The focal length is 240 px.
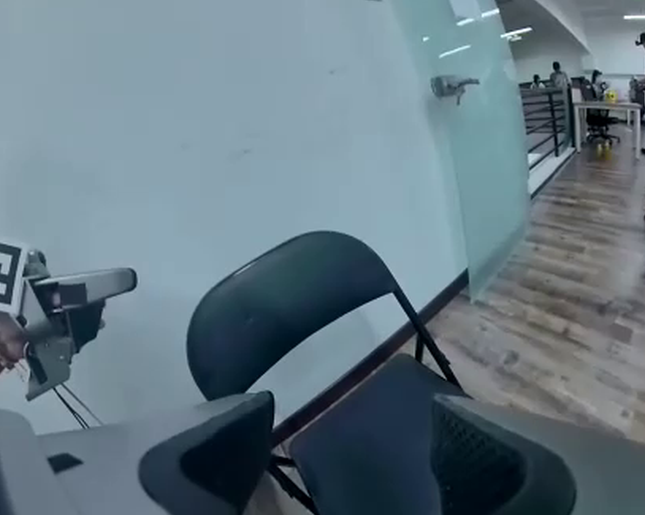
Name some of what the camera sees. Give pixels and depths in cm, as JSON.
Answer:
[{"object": "seat", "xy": [368, 501], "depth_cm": 31.6}]

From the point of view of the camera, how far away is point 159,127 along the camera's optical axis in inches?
20.24

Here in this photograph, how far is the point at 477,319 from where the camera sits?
101.6 centimetres

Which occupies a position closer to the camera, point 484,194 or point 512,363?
point 512,363

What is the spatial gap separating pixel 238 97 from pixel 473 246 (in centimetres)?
109.5

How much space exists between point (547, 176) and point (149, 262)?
10.718 ft

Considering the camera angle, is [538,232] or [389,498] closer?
[389,498]

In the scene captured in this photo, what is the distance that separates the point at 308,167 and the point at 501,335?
1.068 meters

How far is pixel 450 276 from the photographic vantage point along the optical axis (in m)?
1.164

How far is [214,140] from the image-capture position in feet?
1.913

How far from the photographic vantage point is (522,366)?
2.311ft

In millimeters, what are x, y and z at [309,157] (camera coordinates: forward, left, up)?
(706, 42, 300)

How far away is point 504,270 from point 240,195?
145.4 centimetres

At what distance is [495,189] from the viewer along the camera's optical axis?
3.333ft

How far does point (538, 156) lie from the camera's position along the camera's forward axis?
6.854 feet

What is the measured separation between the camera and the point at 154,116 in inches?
19.76

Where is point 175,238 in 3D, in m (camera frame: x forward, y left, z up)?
(0.590, 0.385, 0.055)
